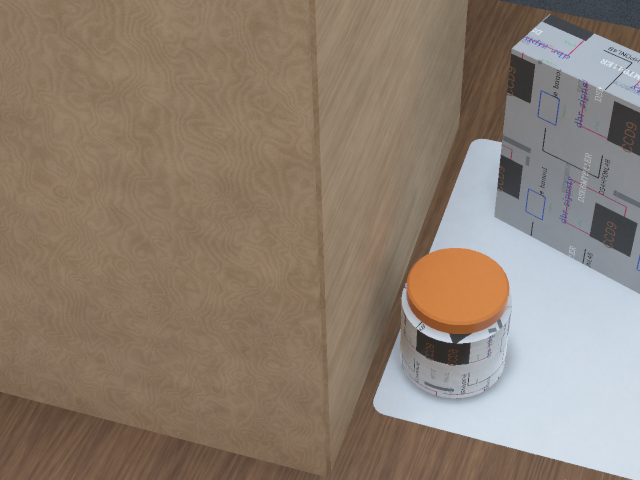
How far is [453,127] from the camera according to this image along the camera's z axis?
1.28 metres

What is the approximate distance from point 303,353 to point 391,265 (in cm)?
20.0

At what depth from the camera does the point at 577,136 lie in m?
1.09

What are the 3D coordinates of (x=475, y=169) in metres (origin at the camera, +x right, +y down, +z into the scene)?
(0.150, -0.068, 1.267)

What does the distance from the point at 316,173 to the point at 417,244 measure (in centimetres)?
41.7

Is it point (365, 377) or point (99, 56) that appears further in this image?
point (365, 377)

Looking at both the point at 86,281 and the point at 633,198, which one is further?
the point at 633,198

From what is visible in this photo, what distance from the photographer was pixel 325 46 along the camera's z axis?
0.74m

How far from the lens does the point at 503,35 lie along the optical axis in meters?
1.41

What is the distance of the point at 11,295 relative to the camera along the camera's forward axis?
0.99 metres

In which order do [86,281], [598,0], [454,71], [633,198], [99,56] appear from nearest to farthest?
[99,56] < [86,281] < [633,198] < [454,71] < [598,0]

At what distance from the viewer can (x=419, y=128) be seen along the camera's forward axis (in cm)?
109.4

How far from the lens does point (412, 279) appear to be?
1.04 meters

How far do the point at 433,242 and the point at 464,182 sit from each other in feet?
0.28

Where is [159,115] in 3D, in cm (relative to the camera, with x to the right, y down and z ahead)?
(-9.7, -7.6, 79.8)

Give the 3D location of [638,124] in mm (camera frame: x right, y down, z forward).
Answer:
(251, -91, 1035)

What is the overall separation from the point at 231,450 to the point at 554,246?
0.35 meters

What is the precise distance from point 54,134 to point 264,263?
0.16 metres

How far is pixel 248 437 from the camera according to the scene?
40.53 inches

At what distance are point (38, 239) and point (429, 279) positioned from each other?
309 mm

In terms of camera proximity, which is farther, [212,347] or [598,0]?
[598,0]

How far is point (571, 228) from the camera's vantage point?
1161 millimetres

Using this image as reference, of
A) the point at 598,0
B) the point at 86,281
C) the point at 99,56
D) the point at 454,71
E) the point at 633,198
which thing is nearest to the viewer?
the point at 99,56
